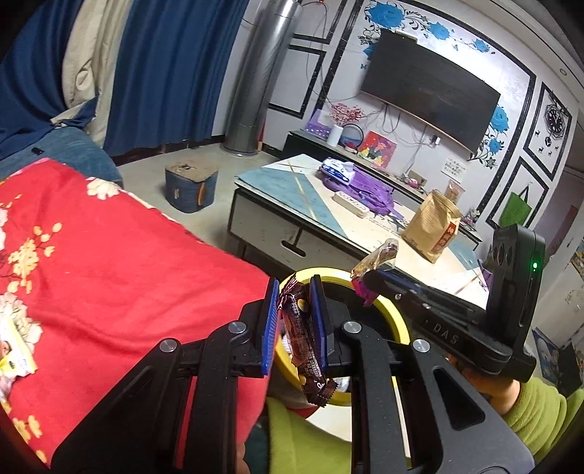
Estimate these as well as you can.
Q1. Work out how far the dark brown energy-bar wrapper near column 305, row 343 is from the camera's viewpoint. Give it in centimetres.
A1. 9.7

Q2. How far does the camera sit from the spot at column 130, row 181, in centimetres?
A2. 128.5

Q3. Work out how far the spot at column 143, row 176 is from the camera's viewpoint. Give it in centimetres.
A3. 137.9

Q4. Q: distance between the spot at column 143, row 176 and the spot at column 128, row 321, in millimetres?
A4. 1608

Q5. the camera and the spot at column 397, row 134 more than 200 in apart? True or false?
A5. False

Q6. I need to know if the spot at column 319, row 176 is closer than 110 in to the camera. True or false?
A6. True

